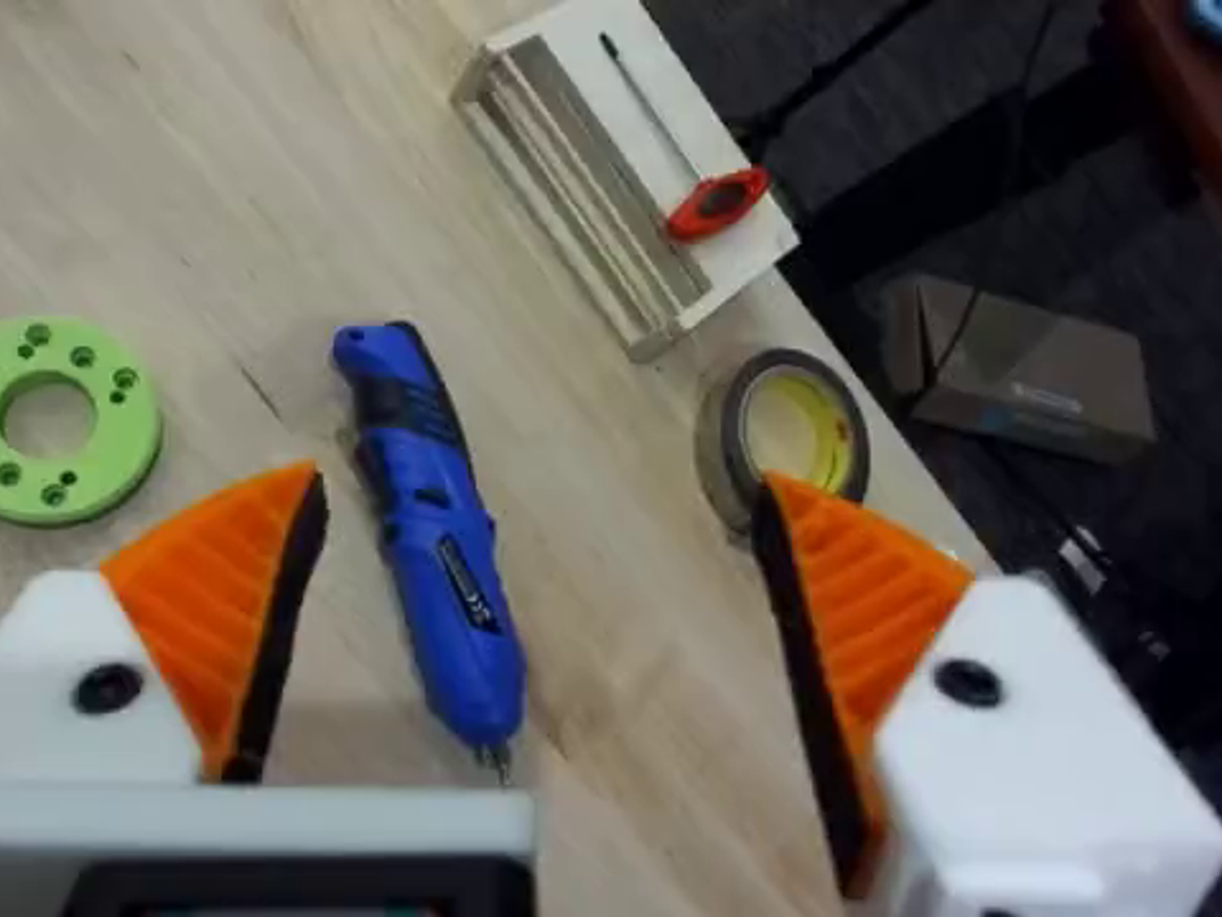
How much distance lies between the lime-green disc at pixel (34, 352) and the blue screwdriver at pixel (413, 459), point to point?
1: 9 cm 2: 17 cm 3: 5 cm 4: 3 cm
2
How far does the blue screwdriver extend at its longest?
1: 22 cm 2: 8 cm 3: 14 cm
1
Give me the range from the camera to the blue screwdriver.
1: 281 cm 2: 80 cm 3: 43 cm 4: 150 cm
3
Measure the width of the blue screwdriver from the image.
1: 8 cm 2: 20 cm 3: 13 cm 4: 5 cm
4
